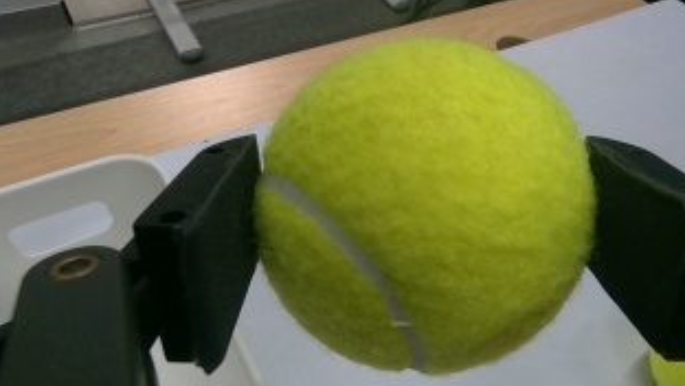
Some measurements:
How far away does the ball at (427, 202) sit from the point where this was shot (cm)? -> 6.0
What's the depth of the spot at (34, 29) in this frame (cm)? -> 157.7
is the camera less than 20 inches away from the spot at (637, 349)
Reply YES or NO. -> YES
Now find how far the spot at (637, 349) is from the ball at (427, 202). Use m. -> 0.286
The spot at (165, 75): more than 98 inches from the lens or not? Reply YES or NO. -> NO
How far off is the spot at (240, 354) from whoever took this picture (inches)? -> 6.7
